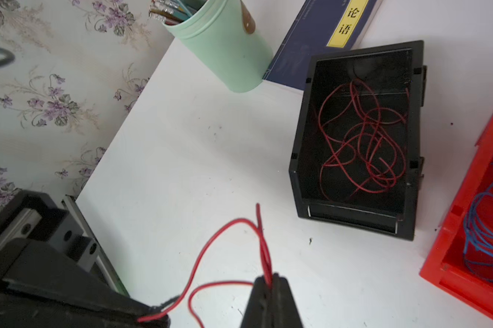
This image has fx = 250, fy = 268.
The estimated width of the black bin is 0.12 m.
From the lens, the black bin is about 0.29 m away.
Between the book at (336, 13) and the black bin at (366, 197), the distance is 0.28 m.
